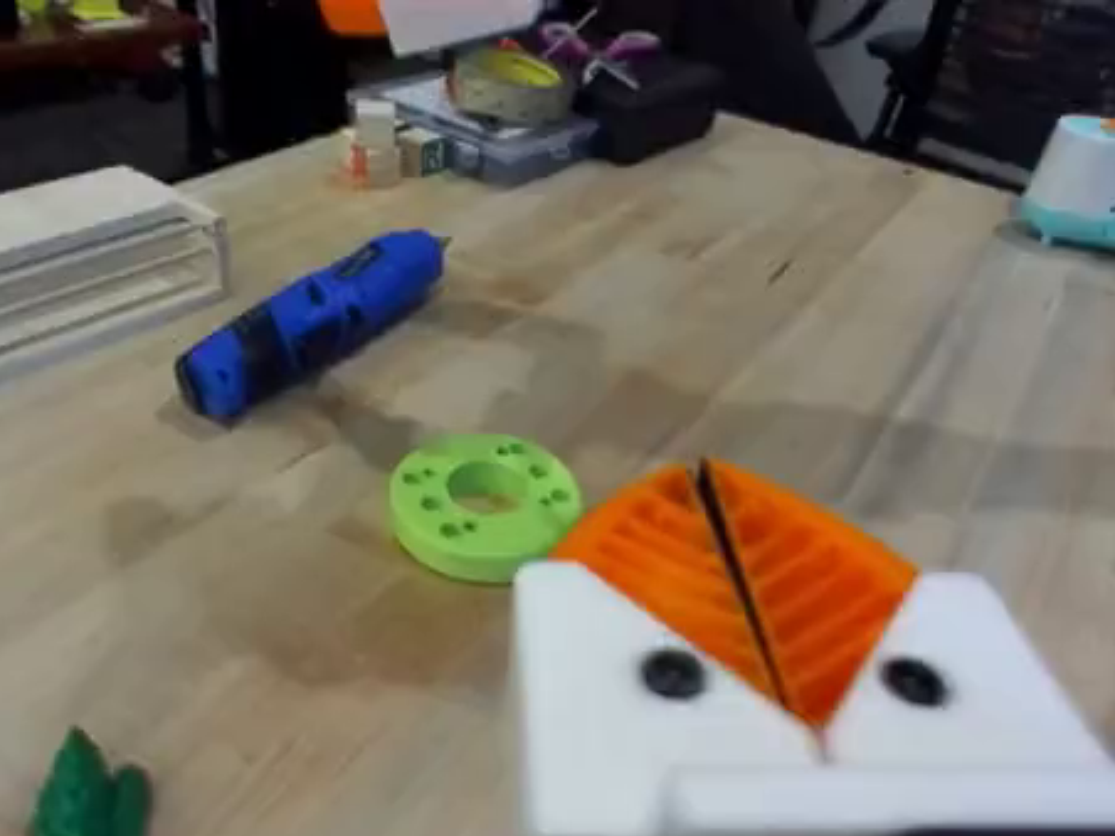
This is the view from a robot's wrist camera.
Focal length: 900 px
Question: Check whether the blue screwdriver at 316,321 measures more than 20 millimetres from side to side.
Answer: yes

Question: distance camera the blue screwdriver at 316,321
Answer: It's roughly 491 millimetres from the lens.

